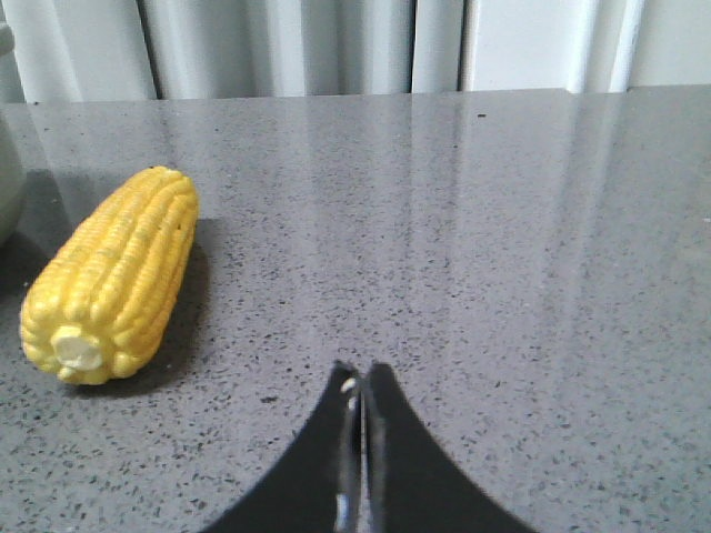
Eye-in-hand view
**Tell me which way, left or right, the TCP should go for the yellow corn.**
left

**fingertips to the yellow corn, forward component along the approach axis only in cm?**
7.7

